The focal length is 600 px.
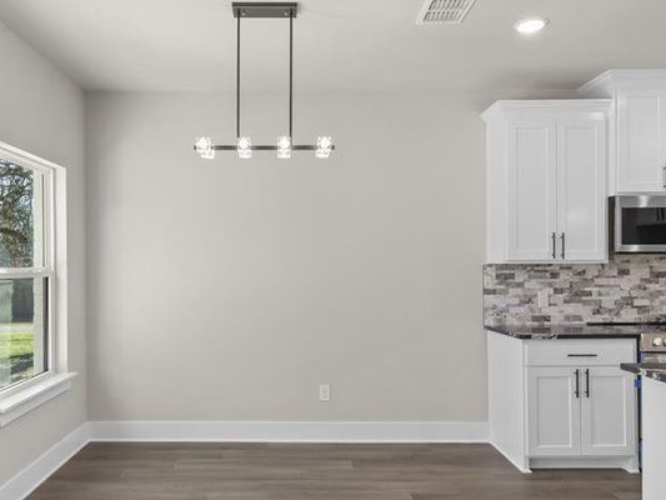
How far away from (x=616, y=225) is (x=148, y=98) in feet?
11.7

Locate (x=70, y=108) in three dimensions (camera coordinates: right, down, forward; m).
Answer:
(-1.90, -1.02, 4.28)

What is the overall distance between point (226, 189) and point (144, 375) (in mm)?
1588

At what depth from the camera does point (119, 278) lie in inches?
181

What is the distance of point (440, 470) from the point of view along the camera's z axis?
4.02m

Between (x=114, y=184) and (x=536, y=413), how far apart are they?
3.47 metres

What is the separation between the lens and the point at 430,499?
11.5 feet

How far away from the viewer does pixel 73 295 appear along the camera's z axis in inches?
170

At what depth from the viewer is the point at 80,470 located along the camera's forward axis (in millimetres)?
3845

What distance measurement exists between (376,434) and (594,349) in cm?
168

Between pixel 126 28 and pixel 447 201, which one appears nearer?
pixel 126 28

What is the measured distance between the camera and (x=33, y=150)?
363 cm

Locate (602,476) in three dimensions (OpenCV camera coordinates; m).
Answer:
(1.73, 1.47, 4.00)

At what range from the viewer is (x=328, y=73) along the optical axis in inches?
166

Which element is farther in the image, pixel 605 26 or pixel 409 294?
pixel 409 294

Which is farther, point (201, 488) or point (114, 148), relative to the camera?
point (114, 148)

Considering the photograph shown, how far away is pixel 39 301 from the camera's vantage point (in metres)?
4.02

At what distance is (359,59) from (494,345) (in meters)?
2.31

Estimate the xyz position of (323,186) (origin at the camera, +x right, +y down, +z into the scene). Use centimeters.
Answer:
(-9, -48, 471)

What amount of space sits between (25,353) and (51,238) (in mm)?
867

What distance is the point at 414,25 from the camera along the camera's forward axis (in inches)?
135
